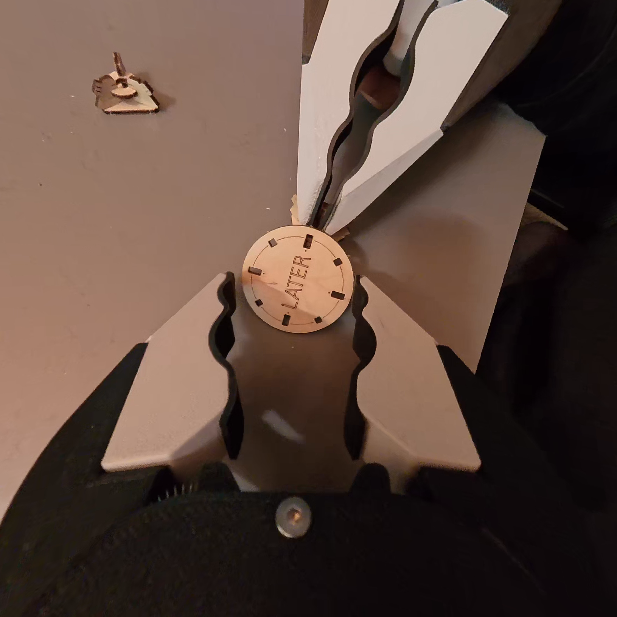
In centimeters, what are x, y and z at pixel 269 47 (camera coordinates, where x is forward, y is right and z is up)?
(21.0, -2.7, 18.1)

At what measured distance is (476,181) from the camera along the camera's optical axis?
0.216m

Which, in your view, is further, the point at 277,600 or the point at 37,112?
the point at 37,112

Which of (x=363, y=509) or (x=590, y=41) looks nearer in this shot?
(x=363, y=509)

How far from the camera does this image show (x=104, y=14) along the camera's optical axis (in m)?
0.188

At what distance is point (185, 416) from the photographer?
0.229 feet

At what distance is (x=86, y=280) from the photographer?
0.143 metres

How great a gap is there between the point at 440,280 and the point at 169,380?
0.162 meters

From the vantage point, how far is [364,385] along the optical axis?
80mm

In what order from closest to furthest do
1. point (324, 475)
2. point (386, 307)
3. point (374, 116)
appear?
point (386, 307) → point (324, 475) → point (374, 116)

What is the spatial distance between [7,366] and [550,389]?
26.0cm

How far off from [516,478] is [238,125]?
0.210 m

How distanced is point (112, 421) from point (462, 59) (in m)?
0.161

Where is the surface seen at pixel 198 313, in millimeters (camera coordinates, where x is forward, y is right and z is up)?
(105, -39, -1)

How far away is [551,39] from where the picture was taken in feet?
0.644

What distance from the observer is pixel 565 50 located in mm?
200

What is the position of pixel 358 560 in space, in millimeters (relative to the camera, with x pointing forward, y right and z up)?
(46, 7, -37)

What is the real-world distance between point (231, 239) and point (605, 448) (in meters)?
0.203

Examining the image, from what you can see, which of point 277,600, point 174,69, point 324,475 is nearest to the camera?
point 277,600

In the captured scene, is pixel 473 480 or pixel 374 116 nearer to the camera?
pixel 473 480

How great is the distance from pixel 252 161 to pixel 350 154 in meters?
0.064

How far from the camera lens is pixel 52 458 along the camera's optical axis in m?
0.060

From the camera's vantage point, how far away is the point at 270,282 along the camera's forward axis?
0.143m
